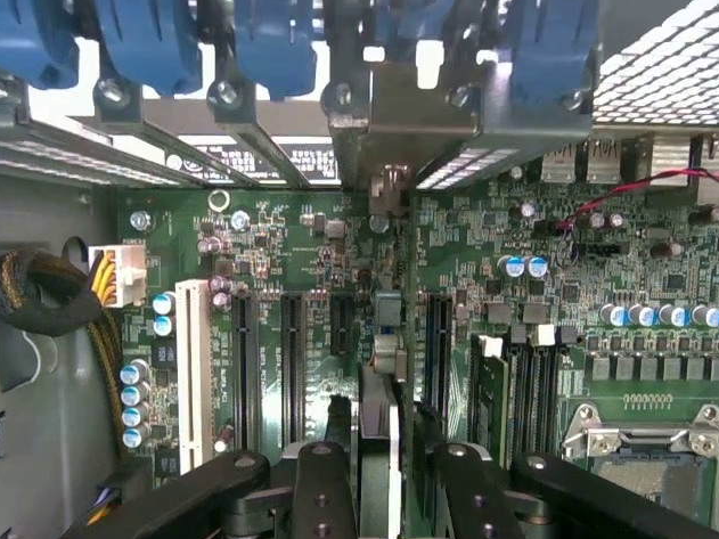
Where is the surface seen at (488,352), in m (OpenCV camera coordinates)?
(0.050, 0.033, 0.175)

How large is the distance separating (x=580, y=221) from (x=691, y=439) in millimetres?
110

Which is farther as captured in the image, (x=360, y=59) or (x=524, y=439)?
(x=524, y=439)

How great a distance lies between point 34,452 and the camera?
5.92 inches

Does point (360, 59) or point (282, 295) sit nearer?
point (360, 59)

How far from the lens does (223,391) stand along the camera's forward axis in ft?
0.628

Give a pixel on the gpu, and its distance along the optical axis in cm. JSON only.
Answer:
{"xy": [378, 434], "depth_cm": 12.3}

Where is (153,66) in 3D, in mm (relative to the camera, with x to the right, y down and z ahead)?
(-32, -31, 69)

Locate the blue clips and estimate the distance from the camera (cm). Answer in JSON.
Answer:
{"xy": [271, 48], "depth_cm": 6.7}

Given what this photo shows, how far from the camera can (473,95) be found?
0.263ft

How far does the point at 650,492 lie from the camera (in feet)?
0.648

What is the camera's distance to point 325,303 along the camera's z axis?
0.629ft

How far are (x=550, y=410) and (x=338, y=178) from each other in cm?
13.4

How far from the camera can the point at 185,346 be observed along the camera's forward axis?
0.591 feet

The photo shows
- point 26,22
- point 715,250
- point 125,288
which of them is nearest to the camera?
point 26,22

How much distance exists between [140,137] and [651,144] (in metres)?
0.167

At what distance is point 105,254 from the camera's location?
16.5 cm

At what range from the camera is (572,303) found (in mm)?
193

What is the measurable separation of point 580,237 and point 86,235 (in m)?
0.203
